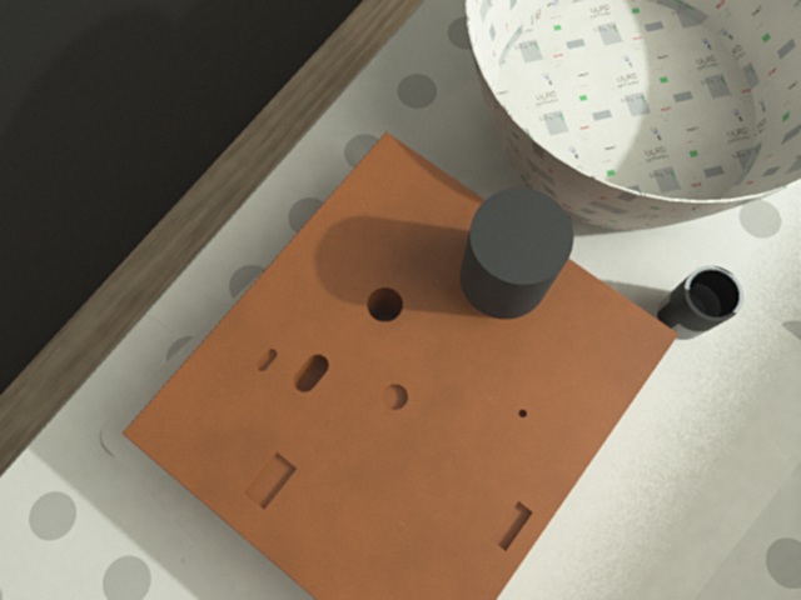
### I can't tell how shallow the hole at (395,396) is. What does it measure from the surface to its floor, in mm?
4

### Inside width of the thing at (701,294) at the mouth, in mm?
27

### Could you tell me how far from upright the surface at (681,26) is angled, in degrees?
90

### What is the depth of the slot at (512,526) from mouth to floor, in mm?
4

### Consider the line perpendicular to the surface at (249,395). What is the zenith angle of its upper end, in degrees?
0

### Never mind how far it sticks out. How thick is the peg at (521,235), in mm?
46

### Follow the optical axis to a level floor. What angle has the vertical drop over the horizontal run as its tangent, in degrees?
73

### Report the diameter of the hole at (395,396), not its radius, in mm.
13

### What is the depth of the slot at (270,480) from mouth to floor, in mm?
4

